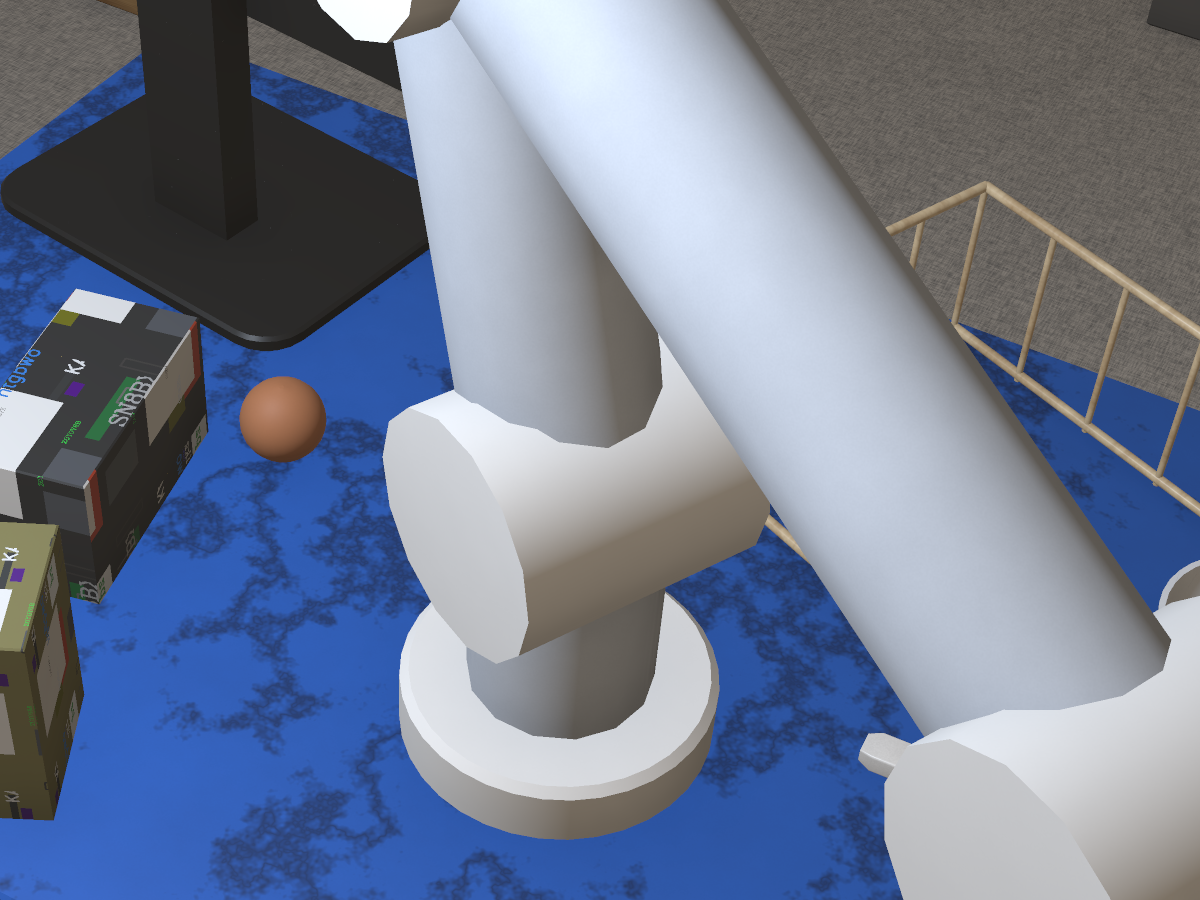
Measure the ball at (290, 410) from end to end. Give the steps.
Actual span: about 4.2 cm
Opposite edges: (252, 449), (312, 389)
Span in pixels = sqrt((312 - 252)^2 + (449 - 389)^2) = 85 px
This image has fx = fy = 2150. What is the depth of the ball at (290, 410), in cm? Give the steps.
Distance from the camera = focal length * actual span / span in pixels = 2150 * 4.2 / 85 = 106.2 cm
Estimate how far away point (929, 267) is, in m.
2.273
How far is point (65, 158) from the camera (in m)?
1.238
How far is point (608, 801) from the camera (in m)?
0.904
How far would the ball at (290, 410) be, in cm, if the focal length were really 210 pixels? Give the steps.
Distance from the camera = focal length * actual span / span in pixels = 210 * 4.2 / 85 = 10.4 cm
